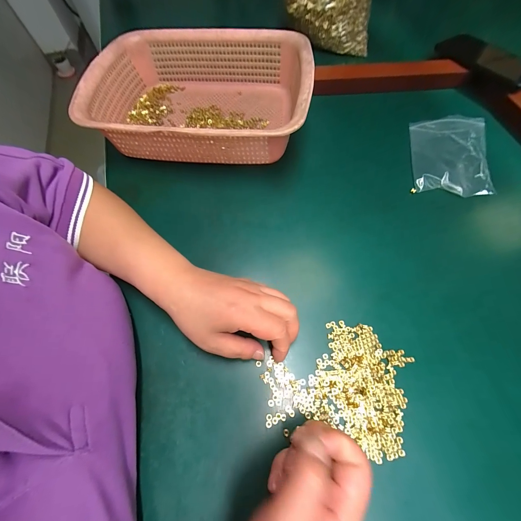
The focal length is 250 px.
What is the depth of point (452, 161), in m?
0.354
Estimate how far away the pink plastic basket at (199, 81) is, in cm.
36.2
